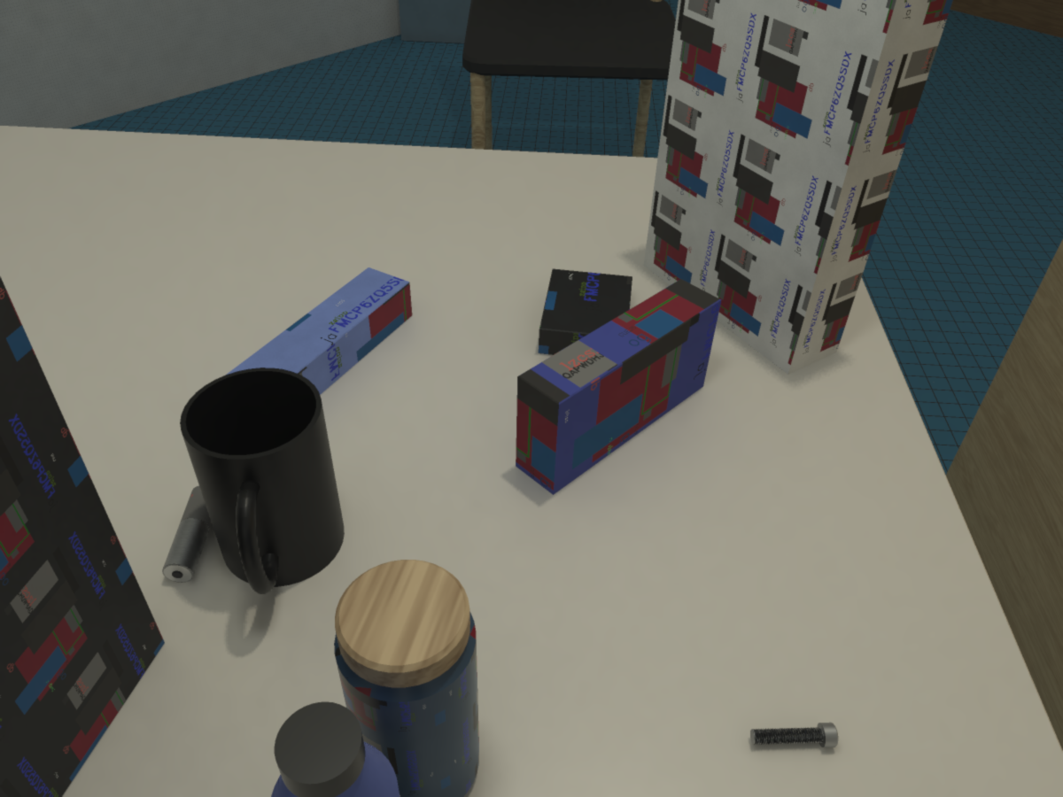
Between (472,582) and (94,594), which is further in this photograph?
(472,582)

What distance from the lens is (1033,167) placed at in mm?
2370

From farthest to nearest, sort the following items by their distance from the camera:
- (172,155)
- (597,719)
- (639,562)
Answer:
(172,155) → (639,562) → (597,719)

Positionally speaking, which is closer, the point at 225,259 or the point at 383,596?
the point at 383,596

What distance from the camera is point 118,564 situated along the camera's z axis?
1.440ft

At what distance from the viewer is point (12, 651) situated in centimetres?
37.6

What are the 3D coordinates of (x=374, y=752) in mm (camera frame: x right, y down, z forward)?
(-60, 136, 331)

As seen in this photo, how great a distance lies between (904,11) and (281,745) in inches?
20.44

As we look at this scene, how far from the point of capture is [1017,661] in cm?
50.3

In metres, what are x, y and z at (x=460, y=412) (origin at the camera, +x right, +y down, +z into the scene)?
(-0.054, 0.010, 0.653)

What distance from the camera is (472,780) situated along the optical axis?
432mm

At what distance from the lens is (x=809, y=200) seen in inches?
24.24

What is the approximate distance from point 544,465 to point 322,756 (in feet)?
1.003

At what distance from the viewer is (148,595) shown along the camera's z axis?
52.1cm

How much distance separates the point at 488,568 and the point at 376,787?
0.753ft

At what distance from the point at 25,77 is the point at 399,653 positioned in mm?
2488

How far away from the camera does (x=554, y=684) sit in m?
0.484
